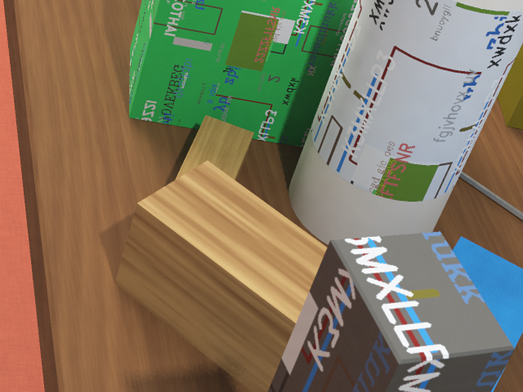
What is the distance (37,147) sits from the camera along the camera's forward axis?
666 millimetres

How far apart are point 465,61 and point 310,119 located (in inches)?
5.25

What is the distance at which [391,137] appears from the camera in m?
0.622

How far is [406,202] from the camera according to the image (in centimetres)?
64.6

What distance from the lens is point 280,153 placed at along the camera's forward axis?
28.10 inches

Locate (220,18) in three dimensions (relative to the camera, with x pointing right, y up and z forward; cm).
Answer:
(-2.0, 8.6, 66.4)

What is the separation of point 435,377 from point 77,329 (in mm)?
244

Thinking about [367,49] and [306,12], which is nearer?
[367,49]

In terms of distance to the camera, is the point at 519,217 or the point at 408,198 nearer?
the point at 408,198

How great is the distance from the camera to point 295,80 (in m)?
0.692

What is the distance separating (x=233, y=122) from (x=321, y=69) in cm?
5.5

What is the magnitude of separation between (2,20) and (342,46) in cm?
162.3

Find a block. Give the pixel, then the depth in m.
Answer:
(221, 271), 0.566 m

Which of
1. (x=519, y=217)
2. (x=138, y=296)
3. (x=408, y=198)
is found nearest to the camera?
(x=138, y=296)

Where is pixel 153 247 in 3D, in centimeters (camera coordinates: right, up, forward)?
(-4.6, -2.2, 58.5)

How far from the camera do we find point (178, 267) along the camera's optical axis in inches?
22.86

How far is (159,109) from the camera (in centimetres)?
69.8

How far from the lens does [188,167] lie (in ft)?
2.151
